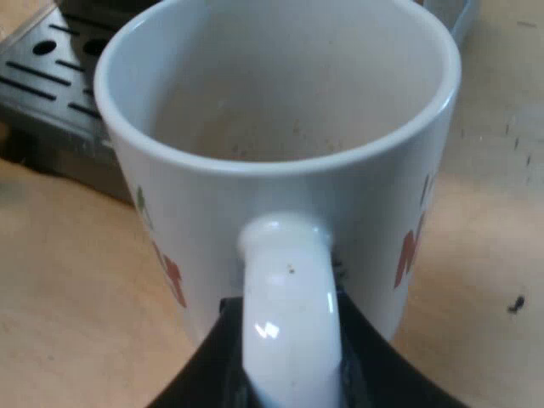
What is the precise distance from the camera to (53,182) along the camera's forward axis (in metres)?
0.40

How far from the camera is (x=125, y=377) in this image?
0.31 meters

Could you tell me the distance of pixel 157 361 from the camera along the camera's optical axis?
1.020 ft

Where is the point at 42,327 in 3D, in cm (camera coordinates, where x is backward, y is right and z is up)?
(-33.1, -15.0, -7.2)

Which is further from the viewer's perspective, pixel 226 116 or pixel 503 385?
pixel 503 385

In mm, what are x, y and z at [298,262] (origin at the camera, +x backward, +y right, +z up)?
(-97, 4, -9)

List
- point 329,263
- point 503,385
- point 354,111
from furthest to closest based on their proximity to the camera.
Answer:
point 503,385, point 354,111, point 329,263

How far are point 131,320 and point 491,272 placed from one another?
0.23m

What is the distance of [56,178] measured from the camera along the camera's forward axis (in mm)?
402

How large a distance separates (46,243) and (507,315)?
307 mm

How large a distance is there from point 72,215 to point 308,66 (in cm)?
27.4

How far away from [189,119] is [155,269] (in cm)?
20.9

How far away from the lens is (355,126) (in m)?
0.17

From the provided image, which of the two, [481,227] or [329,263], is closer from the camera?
[329,263]

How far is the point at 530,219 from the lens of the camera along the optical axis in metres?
0.35

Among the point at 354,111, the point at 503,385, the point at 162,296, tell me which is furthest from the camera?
the point at 162,296

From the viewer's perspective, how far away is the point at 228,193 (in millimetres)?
102

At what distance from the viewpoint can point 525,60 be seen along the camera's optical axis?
432 millimetres

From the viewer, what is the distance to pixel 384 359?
0.08m

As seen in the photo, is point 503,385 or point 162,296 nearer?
point 503,385

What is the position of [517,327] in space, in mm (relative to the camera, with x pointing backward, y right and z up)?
(-305, 138, -67)

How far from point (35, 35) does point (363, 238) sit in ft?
1.30

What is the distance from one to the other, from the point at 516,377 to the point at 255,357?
25.5 cm
